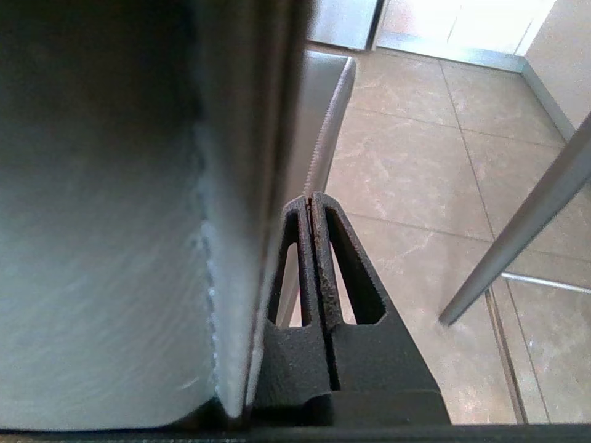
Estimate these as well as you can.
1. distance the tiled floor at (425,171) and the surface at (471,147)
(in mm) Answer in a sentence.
The Euclidean distance from the tiled floor at (425,171) to the surface at (471,147) measures 290 mm.
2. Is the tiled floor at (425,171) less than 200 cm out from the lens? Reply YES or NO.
YES.
